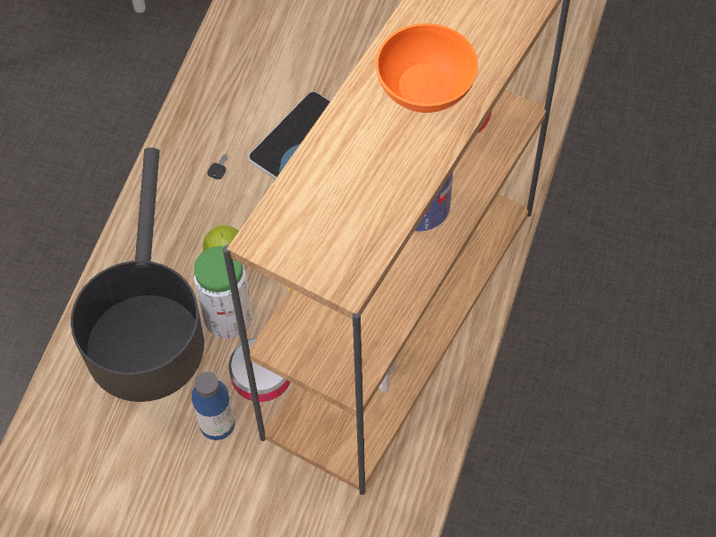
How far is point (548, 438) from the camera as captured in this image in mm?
2868

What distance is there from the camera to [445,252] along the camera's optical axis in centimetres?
173.6

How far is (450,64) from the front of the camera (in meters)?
1.55

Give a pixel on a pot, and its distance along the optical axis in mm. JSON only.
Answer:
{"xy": [140, 317], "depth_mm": 1993}

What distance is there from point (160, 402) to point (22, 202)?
1349 millimetres

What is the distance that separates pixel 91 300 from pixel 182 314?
129 millimetres

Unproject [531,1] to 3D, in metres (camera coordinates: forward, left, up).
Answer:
(1.605, -0.195, 0.301)

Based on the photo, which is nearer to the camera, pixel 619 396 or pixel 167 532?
pixel 167 532

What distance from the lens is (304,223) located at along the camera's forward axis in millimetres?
1469

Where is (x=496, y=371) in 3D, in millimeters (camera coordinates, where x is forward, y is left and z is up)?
(2941, -286, -214)

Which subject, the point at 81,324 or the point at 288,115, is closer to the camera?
the point at 81,324

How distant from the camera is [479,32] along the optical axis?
5.199ft

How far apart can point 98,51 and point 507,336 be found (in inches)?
46.90

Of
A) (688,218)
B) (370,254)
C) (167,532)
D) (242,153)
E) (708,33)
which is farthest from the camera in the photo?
(708,33)

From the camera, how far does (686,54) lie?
332.5 centimetres

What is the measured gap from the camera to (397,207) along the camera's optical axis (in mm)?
1477

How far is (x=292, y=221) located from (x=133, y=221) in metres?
0.66

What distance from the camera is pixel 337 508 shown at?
1.86 m

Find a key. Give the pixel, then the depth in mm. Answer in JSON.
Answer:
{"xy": [217, 168], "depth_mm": 2112}
